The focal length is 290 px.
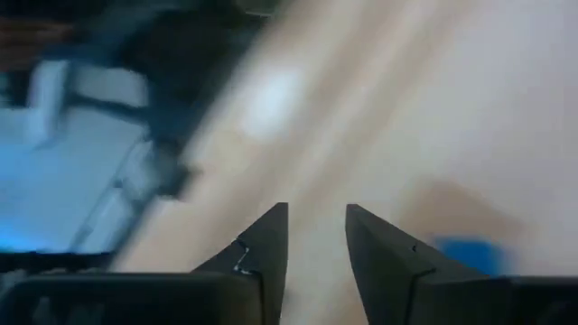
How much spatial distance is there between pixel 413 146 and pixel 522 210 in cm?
4.6

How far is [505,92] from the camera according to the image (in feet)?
0.388

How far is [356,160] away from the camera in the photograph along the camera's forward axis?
144 millimetres

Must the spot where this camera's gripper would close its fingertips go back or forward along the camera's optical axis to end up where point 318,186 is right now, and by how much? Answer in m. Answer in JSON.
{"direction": "forward", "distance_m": 0.042}

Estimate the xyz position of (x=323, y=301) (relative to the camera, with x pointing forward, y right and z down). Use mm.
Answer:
(133, 16, 63)

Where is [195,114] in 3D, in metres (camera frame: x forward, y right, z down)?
(0.220, -0.071, -0.038)

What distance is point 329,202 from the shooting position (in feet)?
0.477

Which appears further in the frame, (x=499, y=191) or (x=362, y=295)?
(x=499, y=191)

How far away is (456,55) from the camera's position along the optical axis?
5.22 inches

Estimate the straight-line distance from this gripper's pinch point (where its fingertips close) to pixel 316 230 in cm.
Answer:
3.9

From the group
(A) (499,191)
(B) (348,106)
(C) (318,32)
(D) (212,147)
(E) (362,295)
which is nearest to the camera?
(E) (362,295)

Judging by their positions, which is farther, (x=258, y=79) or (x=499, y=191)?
(x=258, y=79)

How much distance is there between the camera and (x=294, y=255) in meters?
0.147

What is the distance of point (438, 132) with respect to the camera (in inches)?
5.03

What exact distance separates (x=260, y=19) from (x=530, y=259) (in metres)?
0.193

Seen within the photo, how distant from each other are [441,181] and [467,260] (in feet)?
0.106

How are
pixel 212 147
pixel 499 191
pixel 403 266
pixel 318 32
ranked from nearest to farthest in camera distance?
pixel 403 266 < pixel 499 191 < pixel 318 32 < pixel 212 147

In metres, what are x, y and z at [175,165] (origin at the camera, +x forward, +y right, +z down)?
(0.205, -0.080, 0.001)

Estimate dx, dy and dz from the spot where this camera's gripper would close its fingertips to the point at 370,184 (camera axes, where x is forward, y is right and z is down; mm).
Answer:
(28, 27, -9)

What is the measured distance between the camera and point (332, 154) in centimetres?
15.2

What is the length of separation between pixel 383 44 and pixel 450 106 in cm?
5.1

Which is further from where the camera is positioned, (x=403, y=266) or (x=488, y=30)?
(x=488, y=30)

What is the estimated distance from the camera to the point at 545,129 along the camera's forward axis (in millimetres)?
108

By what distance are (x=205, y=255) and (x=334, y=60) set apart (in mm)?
139

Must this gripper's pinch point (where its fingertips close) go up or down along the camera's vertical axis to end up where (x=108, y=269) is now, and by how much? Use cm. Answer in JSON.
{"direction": "down", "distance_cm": 6.3}

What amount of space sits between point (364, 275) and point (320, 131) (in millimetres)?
90

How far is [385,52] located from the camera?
152mm
